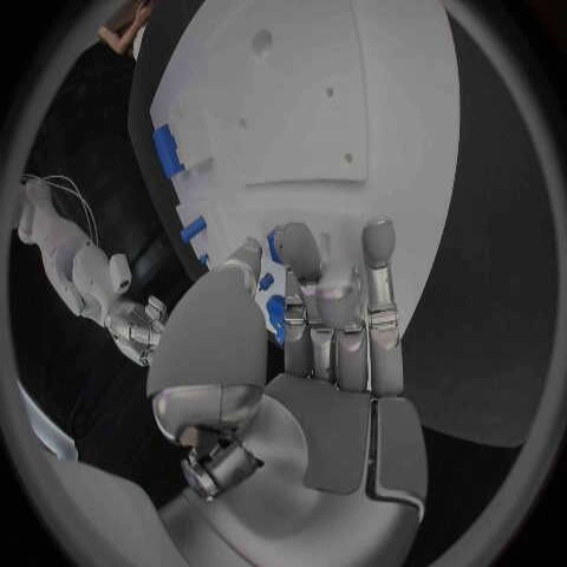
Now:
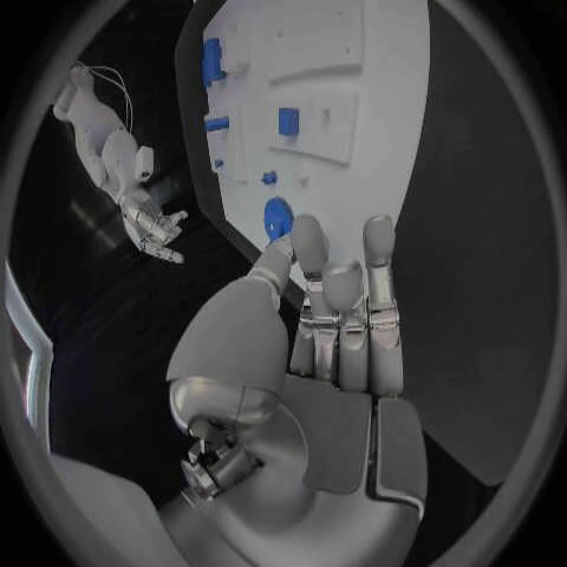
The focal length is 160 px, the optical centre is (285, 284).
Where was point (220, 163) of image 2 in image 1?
[206, 256]
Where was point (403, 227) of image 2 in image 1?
[414, 324]
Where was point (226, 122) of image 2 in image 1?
[202, 223]
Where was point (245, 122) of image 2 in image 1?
[222, 220]
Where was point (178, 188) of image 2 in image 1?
[164, 256]
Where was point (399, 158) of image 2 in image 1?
[412, 276]
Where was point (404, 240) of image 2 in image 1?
[415, 333]
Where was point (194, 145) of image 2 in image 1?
[171, 225]
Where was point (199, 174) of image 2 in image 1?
[182, 251]
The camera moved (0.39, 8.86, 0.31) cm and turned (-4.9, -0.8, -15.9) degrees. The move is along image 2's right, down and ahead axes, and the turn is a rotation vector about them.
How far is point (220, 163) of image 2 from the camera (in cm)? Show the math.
Same point in image 1: (206, 256)
Lens distortion: too large to triangulate
Estimated depth ≈ 25.7 cm
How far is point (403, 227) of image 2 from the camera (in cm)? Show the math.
Same point in image 1: (414, 324)
Lens distortion: too large to triangulate
Estimated depth ≈ 11.1 cm
